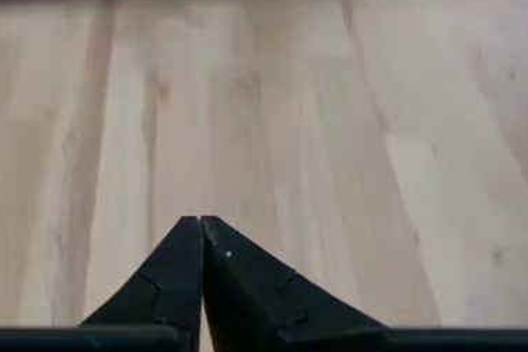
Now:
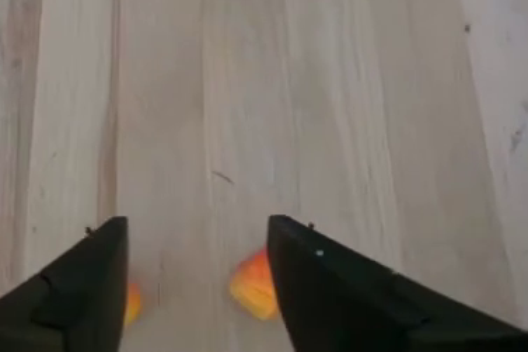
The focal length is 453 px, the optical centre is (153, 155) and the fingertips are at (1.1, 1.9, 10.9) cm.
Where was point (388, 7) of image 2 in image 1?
[356, 220]
